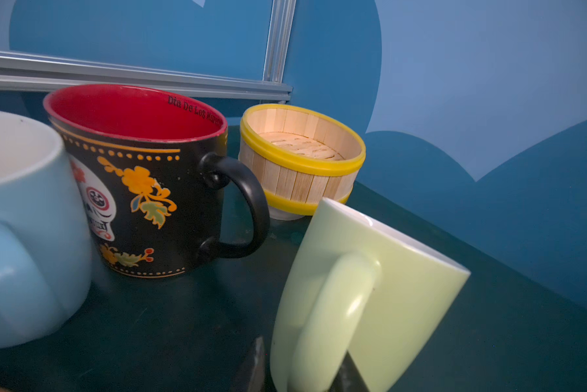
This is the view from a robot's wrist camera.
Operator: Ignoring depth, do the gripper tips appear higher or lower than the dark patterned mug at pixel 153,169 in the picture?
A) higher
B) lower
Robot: B
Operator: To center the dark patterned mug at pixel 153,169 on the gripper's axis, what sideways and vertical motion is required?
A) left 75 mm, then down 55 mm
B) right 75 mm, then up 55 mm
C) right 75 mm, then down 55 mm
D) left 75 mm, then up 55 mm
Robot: D
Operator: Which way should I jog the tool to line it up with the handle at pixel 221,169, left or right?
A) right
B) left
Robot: B
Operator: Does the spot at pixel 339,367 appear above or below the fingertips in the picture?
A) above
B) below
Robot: B
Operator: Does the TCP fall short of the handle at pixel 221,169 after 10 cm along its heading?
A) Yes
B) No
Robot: B
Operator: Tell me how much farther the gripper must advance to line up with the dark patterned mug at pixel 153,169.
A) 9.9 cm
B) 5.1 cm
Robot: B
